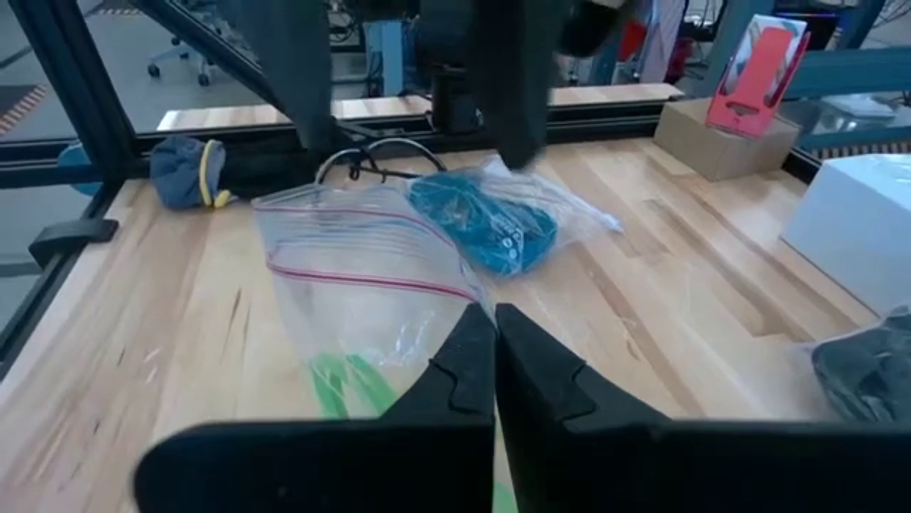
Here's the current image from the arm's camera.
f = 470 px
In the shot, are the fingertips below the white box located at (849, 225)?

Yes.

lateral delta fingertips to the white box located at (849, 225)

It comes to 30.3 centimeters right.

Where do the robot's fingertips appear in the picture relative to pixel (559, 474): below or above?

In the picture, the robot's fingertips are above pixel (559, 474).

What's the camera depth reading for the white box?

Roughly 36.6 centimeters.

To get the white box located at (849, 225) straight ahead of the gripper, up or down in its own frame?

Go down.

